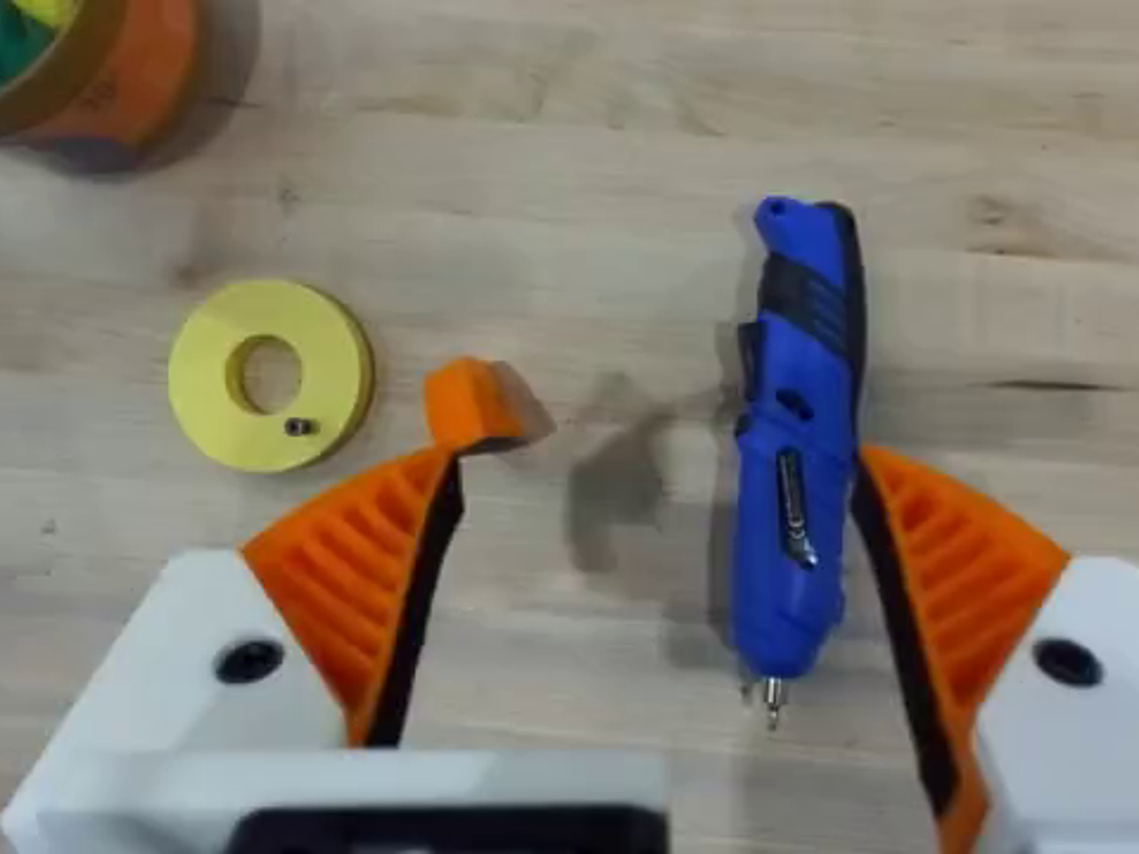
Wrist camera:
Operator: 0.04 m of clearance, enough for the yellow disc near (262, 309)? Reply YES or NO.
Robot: NO
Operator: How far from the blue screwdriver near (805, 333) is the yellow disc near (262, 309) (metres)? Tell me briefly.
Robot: About 0.244 m, straight-line.
